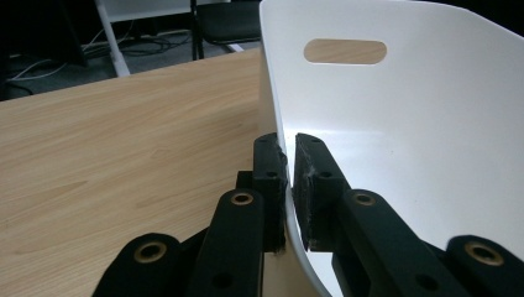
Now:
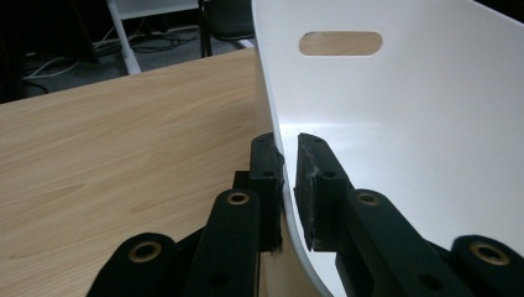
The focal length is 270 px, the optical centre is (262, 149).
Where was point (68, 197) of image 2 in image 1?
[71, 193]
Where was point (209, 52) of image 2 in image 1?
[201, 55]
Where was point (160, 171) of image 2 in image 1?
[163, 168]
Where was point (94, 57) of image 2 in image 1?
[83, 59]
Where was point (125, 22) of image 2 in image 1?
[114, 25]
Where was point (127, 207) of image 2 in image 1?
[132, 202]
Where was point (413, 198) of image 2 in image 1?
[408, 191]
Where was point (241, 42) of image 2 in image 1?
[231, 46]
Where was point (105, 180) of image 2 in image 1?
[108, 176]
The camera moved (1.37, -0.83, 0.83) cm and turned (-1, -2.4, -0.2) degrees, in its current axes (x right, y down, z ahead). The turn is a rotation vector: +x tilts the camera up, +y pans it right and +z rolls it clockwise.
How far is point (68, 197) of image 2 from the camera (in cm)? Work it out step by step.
Same point in image 1: (71, 193)
Lens distortion: small
Without the rotation = (71, 193) rotated by (1, 2.4, 0.2) degrees = (88, 186)
Parallax in x = 88 − 68 = 20 px
Pixels from centre = 88 − 262 = -174 px
Depth = (focal length × move right − pixels from centre × move ahead) / parallax = (270 × 1.37 − (-174) × 0.83) / 20 = (369.9 − (-144.42)) / 20 = 514.32 / 20 = 25.7 cm
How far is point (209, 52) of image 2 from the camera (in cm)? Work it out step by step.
Same point in image 1: (201, 55)
Lens distortion: small
Without the rotation = (201, 55) rotated by (1, 2.4, 0.2) degrees = (213, 50)
Parallax in x = 213 − 209 = 4 px, too small to triangulate
Depth ≈ 105.9 cm
